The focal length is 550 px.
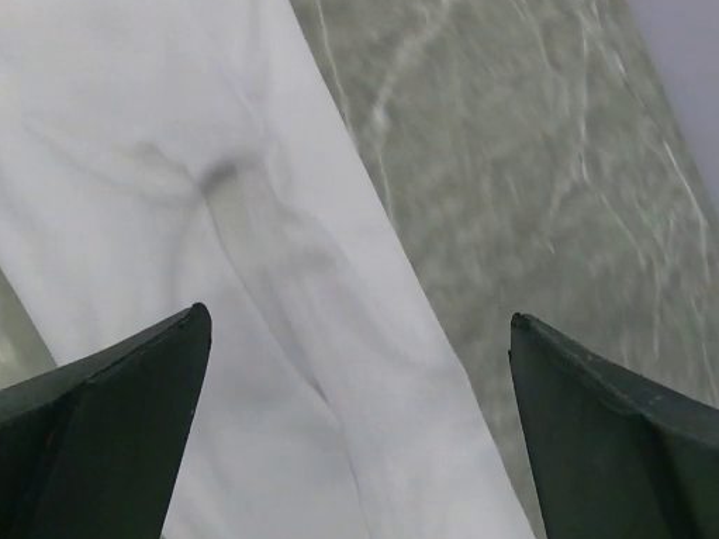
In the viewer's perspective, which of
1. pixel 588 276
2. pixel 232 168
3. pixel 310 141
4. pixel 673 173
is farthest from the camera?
pixel 673 173

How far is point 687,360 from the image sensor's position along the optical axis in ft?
1.728

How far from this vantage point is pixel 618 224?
0.509 m

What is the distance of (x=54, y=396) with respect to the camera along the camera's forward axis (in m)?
0.088

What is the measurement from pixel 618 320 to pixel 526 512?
192 mm

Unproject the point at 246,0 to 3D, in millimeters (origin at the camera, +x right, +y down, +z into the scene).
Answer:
(-75, -180, 366)

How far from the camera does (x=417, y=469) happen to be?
373 mm

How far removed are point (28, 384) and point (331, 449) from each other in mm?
271

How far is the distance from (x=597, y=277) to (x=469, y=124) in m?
0.181

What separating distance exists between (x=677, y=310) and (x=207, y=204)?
45.9 centimetres

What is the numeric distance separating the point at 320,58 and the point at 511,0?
8.55 inches

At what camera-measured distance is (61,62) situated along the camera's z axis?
308 millimetres

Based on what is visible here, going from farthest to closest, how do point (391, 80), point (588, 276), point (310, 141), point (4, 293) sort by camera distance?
point (588, 276) > point (391, 80) > point (310, 141) > point (4, 293)

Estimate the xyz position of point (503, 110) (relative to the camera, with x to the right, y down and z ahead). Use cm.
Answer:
(12.2, -13.5, 46.1)

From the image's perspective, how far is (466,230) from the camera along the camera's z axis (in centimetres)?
42.3

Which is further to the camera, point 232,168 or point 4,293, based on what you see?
point 232,168

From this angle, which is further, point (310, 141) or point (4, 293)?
point (310, 141)

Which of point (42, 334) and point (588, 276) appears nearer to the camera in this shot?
point (42, 334)

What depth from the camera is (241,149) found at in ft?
1.144

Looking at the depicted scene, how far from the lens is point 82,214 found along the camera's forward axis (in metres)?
0.302

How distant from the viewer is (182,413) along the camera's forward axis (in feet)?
0.436

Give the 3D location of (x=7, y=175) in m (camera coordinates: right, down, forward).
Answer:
(-0.182, -0.049, 0.288)

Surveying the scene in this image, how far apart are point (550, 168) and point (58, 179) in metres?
0.378
